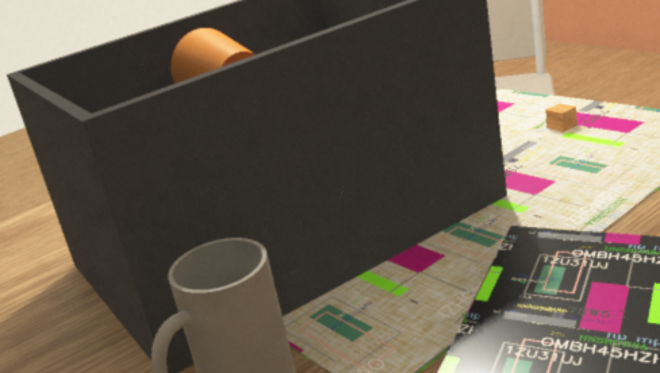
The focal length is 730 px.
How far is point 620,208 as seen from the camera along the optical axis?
0.688 metres

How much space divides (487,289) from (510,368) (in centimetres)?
9.1

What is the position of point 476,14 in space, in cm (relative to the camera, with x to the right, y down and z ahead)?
(13.0, -15.5, 66.0)

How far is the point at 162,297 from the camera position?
548 mm

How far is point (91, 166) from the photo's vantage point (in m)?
0.506

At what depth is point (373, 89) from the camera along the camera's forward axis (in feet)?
2.016

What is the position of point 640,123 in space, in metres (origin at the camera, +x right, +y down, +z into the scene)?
(0.342, -0.071, 0.845)

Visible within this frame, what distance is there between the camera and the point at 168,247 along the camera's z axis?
21.24 inches

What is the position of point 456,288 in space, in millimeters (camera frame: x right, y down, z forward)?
(103, 84, 617)

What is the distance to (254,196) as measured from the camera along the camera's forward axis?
0.573m

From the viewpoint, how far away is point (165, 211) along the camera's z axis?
0.530 m

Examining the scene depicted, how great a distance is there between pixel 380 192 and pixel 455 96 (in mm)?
113

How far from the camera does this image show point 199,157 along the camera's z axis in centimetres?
53.5

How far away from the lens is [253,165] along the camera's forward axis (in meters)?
0.565
